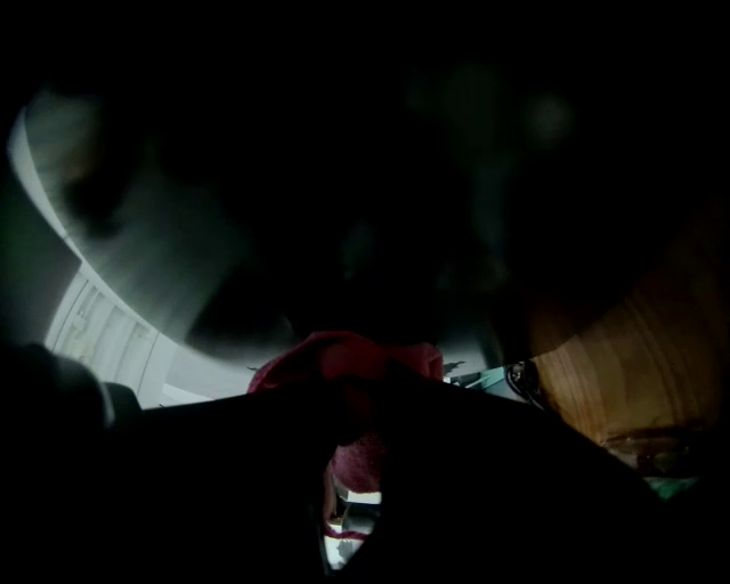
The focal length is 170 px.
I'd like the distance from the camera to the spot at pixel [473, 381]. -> 927 millimeters
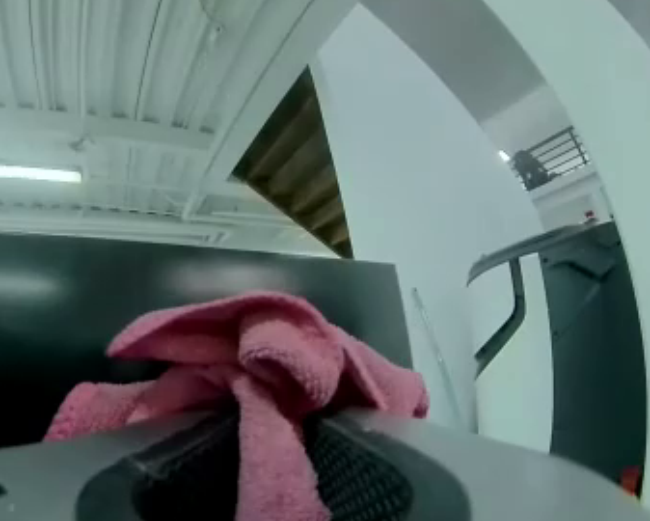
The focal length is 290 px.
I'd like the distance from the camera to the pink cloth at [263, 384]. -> 92 millimeters
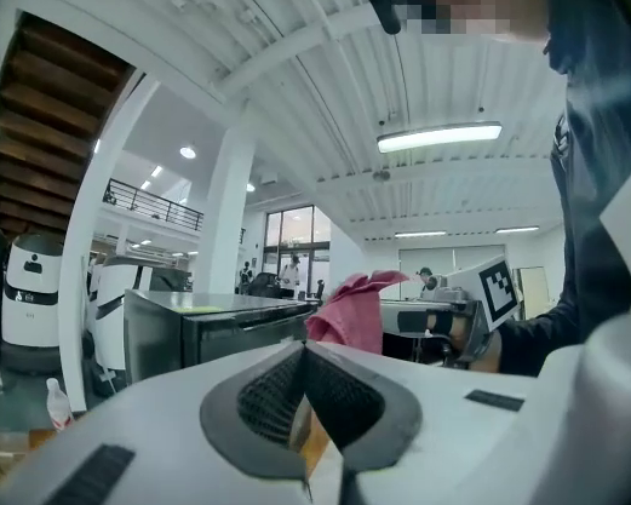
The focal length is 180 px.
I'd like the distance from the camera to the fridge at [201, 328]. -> 213 millimeters
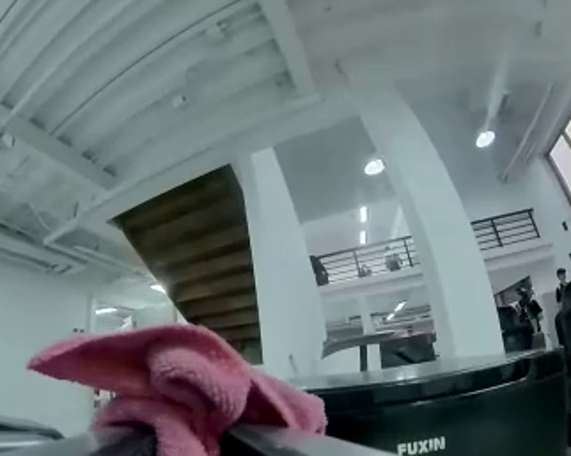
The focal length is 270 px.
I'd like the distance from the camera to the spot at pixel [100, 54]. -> 1232 millimeters
